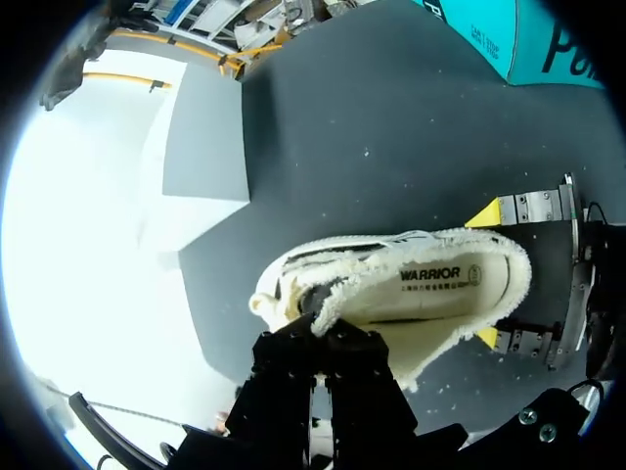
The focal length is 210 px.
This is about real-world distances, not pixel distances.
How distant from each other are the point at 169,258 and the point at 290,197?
4.226ft

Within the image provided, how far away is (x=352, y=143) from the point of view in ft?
0.672

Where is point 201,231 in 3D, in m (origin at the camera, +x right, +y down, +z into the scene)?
(-0.253, -0.023, 0.378)

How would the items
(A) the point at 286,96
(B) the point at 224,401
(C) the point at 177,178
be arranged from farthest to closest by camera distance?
(B) the point at 224,401 > (A) the point at 286,96 > (C) the point at 177,178

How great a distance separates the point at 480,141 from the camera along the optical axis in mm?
132

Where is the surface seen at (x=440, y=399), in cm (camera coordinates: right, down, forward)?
(13.7, 18.2, 15.7)

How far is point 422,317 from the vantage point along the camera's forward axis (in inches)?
6.22

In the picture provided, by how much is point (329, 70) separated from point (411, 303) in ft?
0.990

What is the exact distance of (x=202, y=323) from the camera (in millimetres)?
453

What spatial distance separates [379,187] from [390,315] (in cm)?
12.2

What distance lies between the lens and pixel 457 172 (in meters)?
0.150

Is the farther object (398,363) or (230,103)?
(230,103)

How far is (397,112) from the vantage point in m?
0.174

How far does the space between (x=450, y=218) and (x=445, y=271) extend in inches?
1.92

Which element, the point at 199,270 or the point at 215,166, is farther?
the point at 199,270

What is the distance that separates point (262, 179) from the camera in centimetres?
28.4

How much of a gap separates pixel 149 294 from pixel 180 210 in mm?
1165

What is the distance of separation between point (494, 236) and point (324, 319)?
0.128 meters

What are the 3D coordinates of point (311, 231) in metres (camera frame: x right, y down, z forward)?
(-0.013, -0.013, 0.241)

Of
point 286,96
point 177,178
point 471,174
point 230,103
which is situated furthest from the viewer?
point 230,103

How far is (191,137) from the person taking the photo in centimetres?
22.0

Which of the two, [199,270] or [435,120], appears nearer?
[435,120]

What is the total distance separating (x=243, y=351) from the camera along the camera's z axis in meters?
0.350
